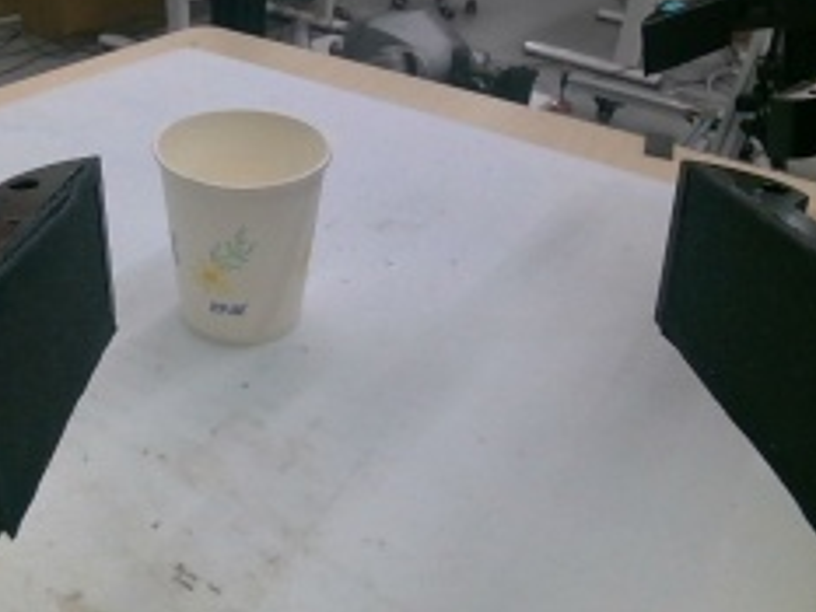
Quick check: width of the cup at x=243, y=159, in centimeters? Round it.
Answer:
6 cm
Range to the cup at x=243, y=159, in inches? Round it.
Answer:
13 in
